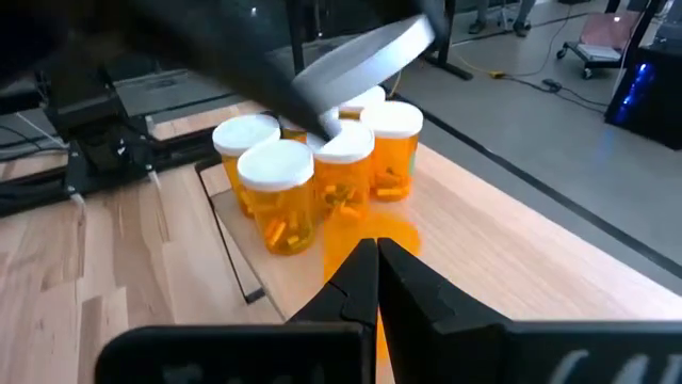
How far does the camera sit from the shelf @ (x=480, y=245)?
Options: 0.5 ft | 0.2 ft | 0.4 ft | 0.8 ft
0.8 ft

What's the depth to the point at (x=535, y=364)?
0.1 ft.

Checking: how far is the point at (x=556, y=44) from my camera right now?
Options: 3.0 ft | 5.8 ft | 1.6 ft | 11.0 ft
11.0 ft

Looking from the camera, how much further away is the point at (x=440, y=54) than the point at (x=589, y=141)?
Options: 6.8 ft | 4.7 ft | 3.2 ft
3.2 ft

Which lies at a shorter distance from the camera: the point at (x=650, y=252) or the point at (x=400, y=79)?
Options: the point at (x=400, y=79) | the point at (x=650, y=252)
the point at (x=650, y=252)

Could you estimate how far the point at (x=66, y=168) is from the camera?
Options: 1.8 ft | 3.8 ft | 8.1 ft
1.8 ft

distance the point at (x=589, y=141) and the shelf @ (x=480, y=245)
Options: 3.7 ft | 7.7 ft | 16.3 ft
7.7 ft

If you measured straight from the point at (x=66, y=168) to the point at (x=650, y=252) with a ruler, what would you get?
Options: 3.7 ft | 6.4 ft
6.4 ft

